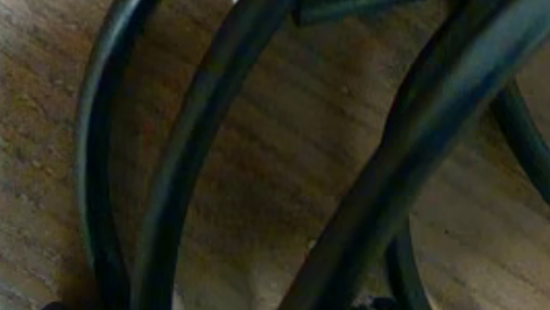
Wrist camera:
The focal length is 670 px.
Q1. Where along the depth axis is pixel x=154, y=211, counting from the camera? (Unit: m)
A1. I'd say 0.086m.

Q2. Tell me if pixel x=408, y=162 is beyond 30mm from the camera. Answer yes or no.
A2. yes

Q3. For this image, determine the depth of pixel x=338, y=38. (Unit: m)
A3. Maybe 0.091m.

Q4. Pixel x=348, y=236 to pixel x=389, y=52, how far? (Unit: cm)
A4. Roughly 3.1cm.

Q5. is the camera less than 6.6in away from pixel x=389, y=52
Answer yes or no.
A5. yes

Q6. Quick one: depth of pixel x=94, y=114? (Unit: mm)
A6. The camera is 84mm from pixel x=94, y=114.

